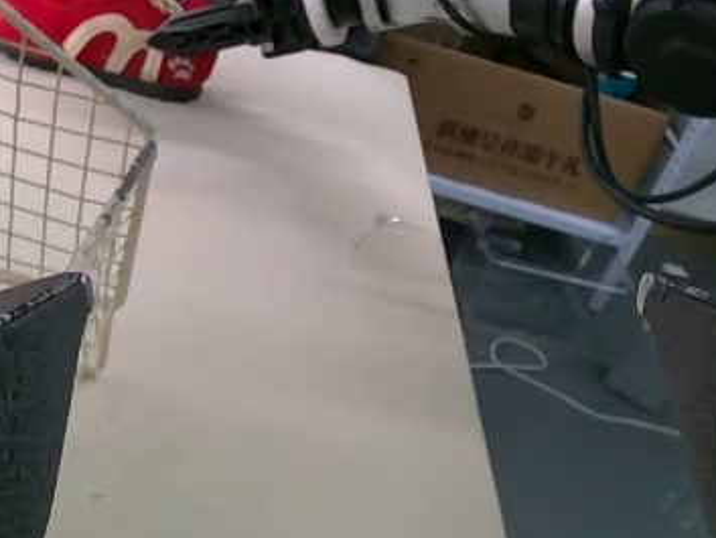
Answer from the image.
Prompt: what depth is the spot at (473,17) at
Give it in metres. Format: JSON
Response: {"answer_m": 0.446}

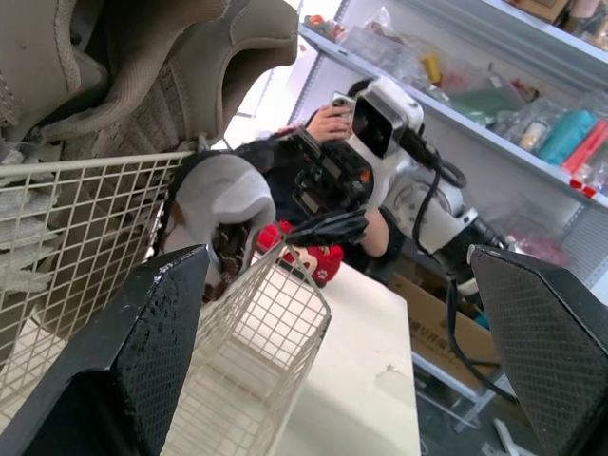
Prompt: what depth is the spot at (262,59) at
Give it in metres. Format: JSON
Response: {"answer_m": 0.247}

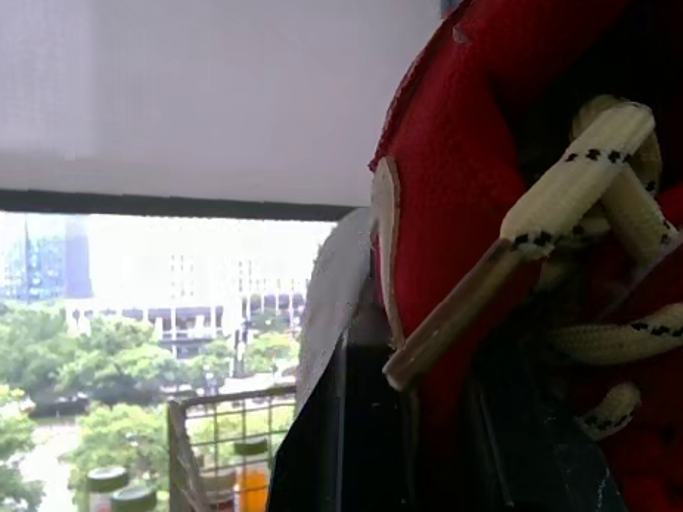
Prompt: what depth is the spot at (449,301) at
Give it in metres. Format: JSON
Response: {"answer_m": 0.064}

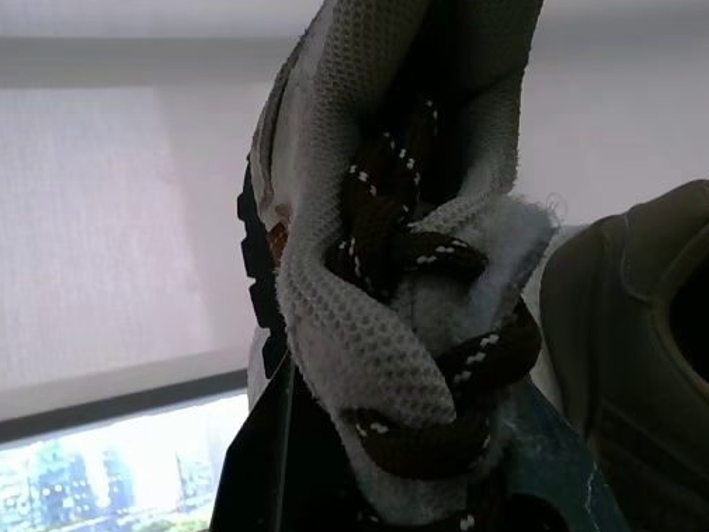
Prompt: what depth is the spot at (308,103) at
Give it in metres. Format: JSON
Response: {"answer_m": 0.074}

